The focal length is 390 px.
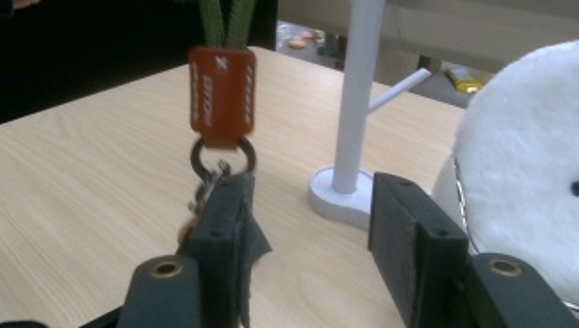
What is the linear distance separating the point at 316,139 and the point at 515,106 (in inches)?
8.87

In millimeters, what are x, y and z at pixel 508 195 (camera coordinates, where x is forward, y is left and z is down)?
(190, -106, 15)

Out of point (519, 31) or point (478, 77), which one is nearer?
point (519, 31)

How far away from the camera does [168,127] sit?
41.3 cm

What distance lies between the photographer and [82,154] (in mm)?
364

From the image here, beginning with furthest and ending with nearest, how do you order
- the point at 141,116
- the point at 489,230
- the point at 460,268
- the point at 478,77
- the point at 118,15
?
the point at 478,77 > the point at 118,15 > the point at 141,116 > the point at 489,230 > the point at 460,268

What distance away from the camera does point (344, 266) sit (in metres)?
0.27

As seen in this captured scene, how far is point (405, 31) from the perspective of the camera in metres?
1.64

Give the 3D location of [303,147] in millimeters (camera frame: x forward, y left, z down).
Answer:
(391, -14, -17)

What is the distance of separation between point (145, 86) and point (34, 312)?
0.33 m

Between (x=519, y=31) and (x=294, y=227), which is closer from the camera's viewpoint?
(x=294, y=227)

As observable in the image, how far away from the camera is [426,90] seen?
2128 millimetres

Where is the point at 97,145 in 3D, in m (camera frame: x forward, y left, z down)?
(0.379, 0.192, -0.019)

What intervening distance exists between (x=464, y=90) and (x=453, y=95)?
9.2 centimetres

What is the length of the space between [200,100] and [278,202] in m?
0.18

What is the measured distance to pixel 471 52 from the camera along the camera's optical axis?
152.1 centimetres

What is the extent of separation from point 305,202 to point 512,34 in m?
1.43

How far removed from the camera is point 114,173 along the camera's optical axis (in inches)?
13.45

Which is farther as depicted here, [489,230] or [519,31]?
[519,31]

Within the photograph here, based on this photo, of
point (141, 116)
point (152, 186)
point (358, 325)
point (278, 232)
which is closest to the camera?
point (358, 325)

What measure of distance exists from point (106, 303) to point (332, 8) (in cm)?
173.6

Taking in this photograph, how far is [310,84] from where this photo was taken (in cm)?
52.1

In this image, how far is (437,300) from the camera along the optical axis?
0.227ft
